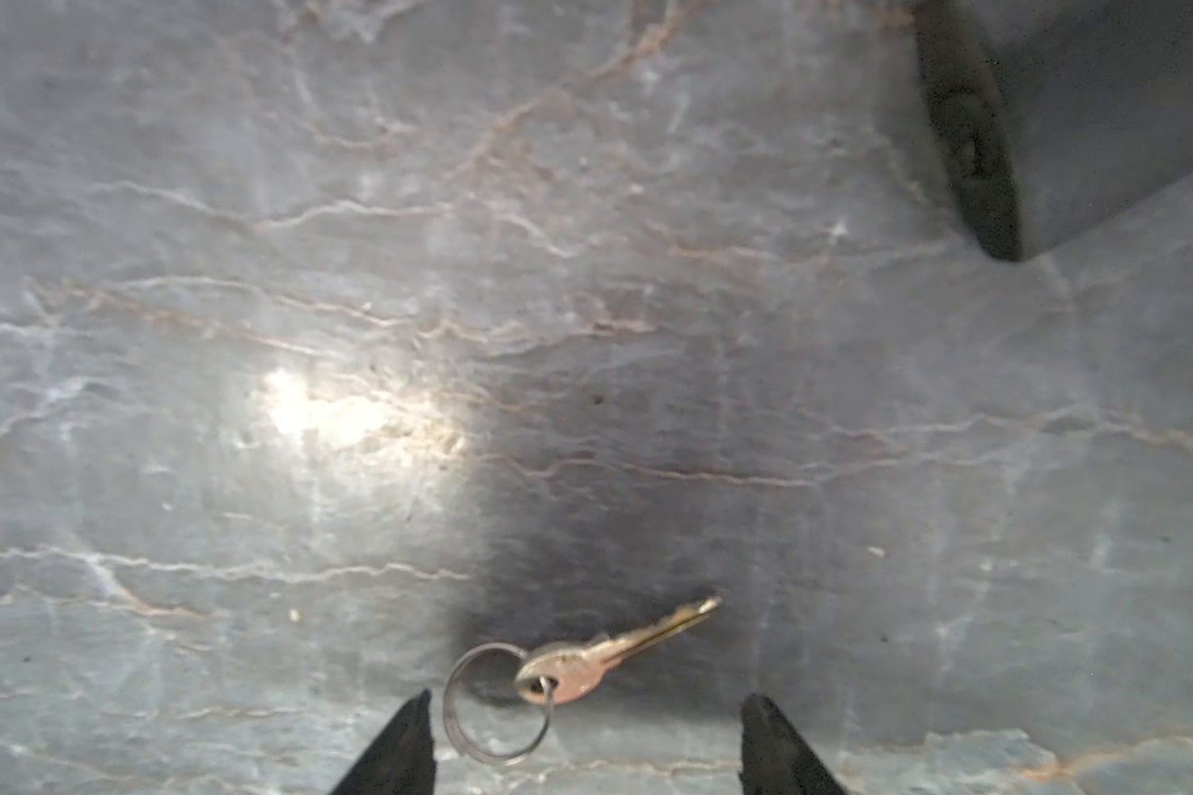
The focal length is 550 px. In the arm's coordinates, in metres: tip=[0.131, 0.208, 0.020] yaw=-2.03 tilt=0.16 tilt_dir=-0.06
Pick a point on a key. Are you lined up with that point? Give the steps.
Key: pixel (571, 663)
Spot straight below the gripper: (585, 682)
Error right in the image ≈ -0.003 m
Error up in the image ≈ 0.004 m
Image right, in the arm's axes = (cos(yaw), sin(yaw)) = (cos(-2.03), sin(-2.03)) = (-0.443, -0.896)
Image up, in the arm's axes = (-sin(yaw), cos(yaw)) = (0.896, -0.443)
Move = error right · image right + error up · image up = -0.003 · (-0.443, -0.896) + 0.004 · (0.896, -0.443) = (0.005, 0.001) m
Goal = tip + move = (0.131, 0.208) + (0.005, 0.001) = (0.136, 0.209) m
Length of the move = √(0.005² + 0.001²) = 0.005 m
Lined up (within 0.02 m)? 0.005 < 0.02, so yes
